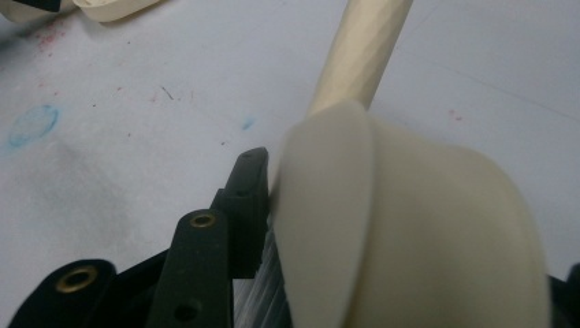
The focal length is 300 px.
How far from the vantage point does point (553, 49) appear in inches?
7.71

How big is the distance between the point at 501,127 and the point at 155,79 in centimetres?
26.6

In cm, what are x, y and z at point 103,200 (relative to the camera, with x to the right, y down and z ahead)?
(-13.3, 2.6, 21.2)

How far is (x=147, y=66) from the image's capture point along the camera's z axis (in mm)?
274

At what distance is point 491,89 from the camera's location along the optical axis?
0.628ft

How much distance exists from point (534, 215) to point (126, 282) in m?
0.184

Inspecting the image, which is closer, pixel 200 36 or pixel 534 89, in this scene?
pixel 534 89

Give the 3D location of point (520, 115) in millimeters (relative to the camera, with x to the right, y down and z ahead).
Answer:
(140, -29, 179)

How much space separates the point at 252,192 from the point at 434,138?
0.478 ft

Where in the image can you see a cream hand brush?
[411,226]

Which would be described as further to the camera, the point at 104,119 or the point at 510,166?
the point at 104,119

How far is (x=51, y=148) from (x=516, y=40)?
1.209 ft

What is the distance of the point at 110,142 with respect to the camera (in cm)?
23.7

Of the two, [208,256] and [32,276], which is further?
[32,276]

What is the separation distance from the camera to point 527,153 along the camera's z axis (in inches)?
6.60

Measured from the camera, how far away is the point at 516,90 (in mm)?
187

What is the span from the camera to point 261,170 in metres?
0.091

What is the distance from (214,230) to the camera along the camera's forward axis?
0.066m
